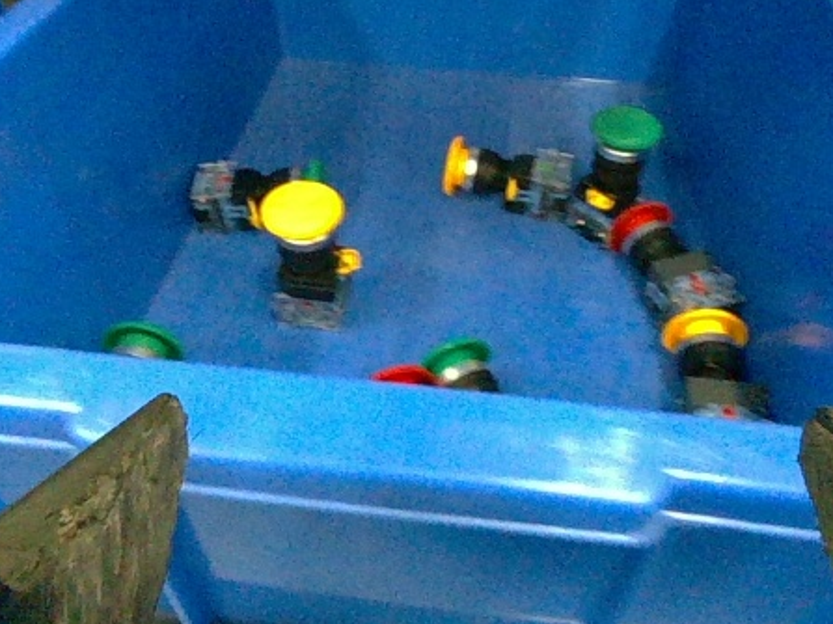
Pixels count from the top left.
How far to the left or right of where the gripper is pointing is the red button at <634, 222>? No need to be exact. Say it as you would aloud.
Four inches to the right.

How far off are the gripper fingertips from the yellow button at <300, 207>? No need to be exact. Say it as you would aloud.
Eleven inches.

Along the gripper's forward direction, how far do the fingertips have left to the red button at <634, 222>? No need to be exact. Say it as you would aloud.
Twelve inches.

